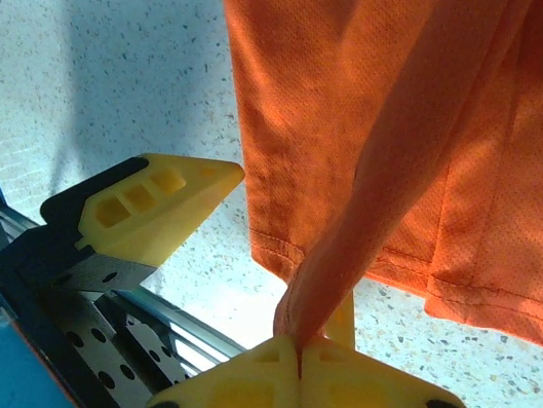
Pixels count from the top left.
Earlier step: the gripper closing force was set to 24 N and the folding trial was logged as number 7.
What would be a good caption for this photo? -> Yellow gripper fingers pinch a fold of orange fabric above a speckled white surface.
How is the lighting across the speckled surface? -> The lighting is uneven, with a bright glare near the middle and soft shadow toward the upper left.
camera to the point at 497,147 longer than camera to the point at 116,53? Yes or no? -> no
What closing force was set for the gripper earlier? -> 24 N
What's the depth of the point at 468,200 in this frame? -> 13.0 cm
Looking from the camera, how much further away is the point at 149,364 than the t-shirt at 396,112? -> 5.5 cm
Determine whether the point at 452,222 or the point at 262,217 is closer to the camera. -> the point at 452,222
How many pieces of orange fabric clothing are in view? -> There is one piece of orange fabric clothing in view.
